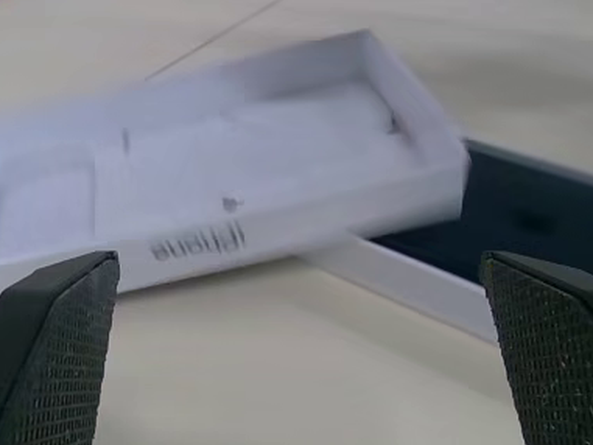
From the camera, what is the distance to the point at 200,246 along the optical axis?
8.14 inches

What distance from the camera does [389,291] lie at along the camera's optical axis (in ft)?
0.73

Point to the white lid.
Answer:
(190, 187)

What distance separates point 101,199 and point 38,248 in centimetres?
3.4

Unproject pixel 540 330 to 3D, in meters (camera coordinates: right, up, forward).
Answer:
(0.034, -0.015, 0.088)

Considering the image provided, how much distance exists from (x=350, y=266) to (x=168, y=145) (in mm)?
104

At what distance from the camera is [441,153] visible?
237 millimetres

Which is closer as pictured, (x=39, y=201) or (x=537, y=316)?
(x=537, y=316)

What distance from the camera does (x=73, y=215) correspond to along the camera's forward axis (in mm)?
244

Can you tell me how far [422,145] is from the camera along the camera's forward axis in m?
0.25

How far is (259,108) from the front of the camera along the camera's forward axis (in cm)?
29.1

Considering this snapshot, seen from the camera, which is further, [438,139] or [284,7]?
[284,7]

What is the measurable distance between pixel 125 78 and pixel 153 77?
1.7 cm

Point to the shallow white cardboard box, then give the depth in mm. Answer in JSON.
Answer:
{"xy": [433, 291], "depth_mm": 213}

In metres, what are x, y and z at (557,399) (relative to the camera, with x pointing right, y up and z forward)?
(0.034, -0.023, 0.083)

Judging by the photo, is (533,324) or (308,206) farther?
(308,206)

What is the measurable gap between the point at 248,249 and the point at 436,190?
0.228ft

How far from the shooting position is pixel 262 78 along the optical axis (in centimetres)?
29.0

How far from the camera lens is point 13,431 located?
60 millimetres
